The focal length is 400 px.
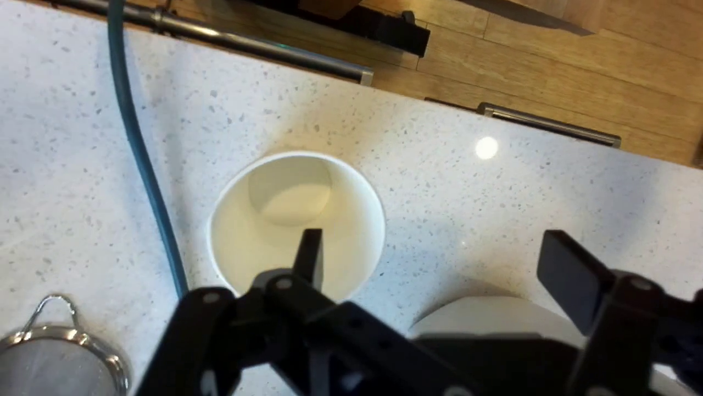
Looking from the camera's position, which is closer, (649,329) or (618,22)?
(649,329)

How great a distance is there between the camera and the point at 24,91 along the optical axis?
254 mm

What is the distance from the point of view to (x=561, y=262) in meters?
0.14

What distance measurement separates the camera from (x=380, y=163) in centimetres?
31.5

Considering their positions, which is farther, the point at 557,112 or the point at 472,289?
the point at 557,112

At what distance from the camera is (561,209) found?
0.36 metres

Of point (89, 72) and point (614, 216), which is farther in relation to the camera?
point (614, 216)

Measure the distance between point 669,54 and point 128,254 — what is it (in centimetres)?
171.2

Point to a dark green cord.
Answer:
(144, 162)

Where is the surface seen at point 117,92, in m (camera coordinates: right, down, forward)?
(-0.144, -0.065, 0.245)

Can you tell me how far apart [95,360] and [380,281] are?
8.80 inches

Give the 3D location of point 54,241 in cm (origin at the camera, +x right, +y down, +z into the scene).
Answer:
(-20.9, 2.9, 28.0)

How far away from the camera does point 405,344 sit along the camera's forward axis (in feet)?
0.28

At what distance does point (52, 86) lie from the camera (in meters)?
0.26

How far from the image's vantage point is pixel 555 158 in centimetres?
34.6

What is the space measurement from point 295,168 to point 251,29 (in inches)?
36.51

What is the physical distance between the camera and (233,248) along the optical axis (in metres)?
0.23

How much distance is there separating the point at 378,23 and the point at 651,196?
844 millimetres
